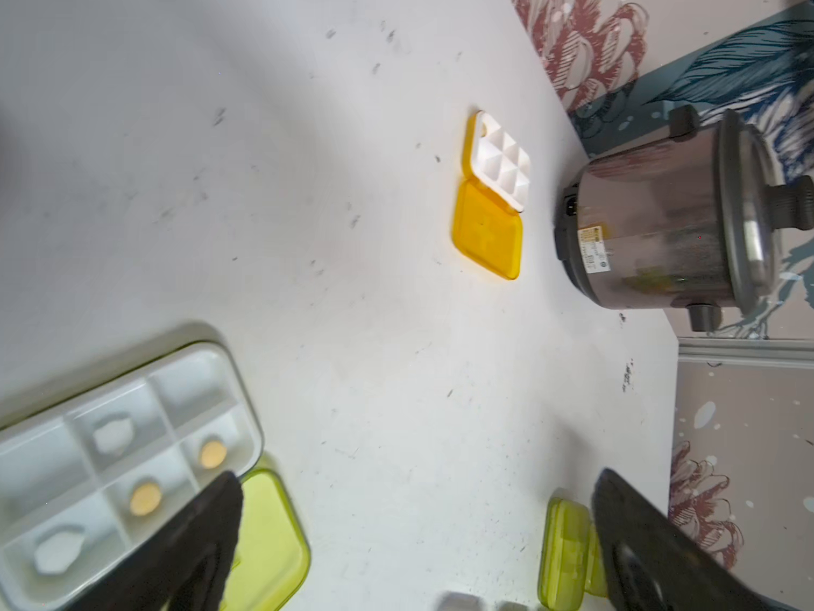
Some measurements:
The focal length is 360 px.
Input: Please report the left/right offset of the tray near x=31, y=482 from the gripper.
[A] left: 15.0 cm
[B] right: 15.0 cm
Output: A
Input: How far from the camera would you say the tray near x=31, y=482 is?
[A] 6.9 cm
[B] 14.2 cm
[C] 1.6 cm
[D] 3.3 cm
Output: B
